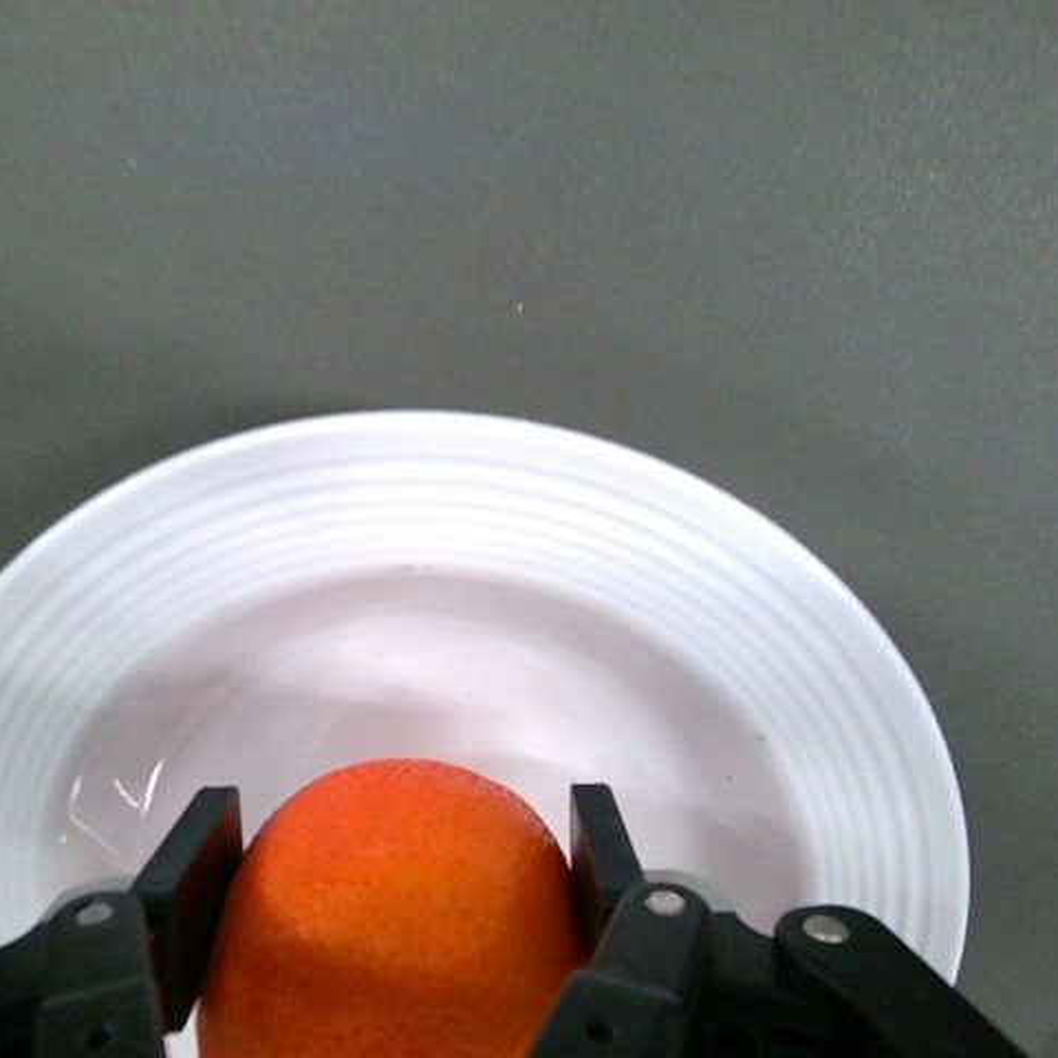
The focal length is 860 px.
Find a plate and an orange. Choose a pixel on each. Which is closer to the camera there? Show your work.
Plate: at (530, 605), depth ≈ 17.7 cm
Orange: at (402, 915), depth ≈ 12.4 cm
Depths: 12.4 < 17.7
Closer: orange
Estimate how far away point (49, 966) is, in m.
0.103
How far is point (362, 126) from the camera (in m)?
0.161
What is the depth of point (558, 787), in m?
0.196
